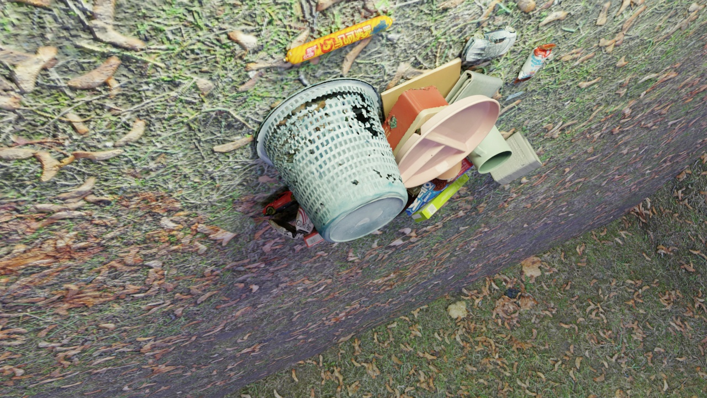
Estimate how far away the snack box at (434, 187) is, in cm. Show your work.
Opposite edges: (405, 211), (468, 159)
True size ≈ 19.7 cm
Size in pixels = √((468 - 405)² + (211 - 159)²) = 82 px
Focal length ≈ 510 px
Distance = focal length × true size / size in pixels = 510 × 19.7 / 82 = 122.5 cm
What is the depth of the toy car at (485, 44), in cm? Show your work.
Opposite edges: (462, 50), (515, 39)
True size ≈ 9.1 cm
Size in pixels = √((515 - 462)² + (50 - 39)²) = 54 px
Distance = focal length × true size / size in pixels = 510 × 9.1 / 54 = 85.9 cm
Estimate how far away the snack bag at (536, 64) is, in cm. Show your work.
Opposite edges: (514, 83), (555, 44)
True size ≈ 10.7 cm
Size in pixels = √((555 - 514)² + (83 - 44)²) = 57 px
Distance = focal length × true size / size in pixels = 510 × 10.7 / 57 = 95.7 cm
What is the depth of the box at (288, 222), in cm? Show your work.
Opposite edges: (274, 229), (303, 210)
True size ≈ 7.3 cm
Size in pixels = √((303 - 274)² + (229 - 210)²) = 35 px
Distance = focal length × true size / size in pixels = 510 × 7.3 / 35 = 106.4 cm
